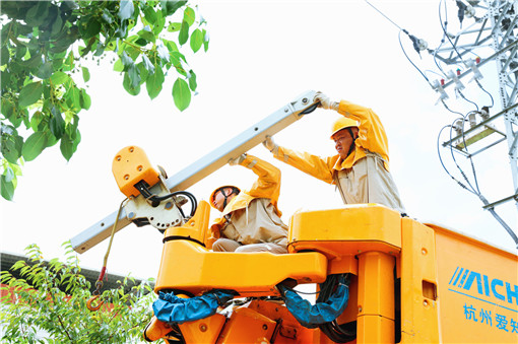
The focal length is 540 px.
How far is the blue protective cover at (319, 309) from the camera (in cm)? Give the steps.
Edges: (280, 292), (349, 281)
Physical size ≈ 36.0 cm
Size in the image = √((349 − 280)² + (292 − 281)²) = 70 px
Distance from the camera = focal length × physical size / size in the image = 540 × 36.0 / 70 = 277.7 cm
